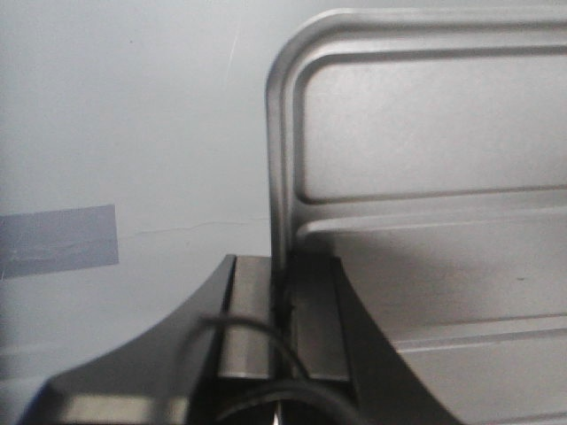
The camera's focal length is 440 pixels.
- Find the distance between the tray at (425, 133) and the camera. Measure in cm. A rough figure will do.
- Depth: 12 cm.
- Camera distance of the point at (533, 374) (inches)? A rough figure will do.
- Depth: 6 in.
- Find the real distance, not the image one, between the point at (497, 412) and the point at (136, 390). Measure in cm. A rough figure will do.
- That's roughly 15 cm.
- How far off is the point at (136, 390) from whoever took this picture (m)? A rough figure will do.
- It's about 0.06 m away.
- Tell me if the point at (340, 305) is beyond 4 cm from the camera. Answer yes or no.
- yes
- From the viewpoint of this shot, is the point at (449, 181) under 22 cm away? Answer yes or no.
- yes
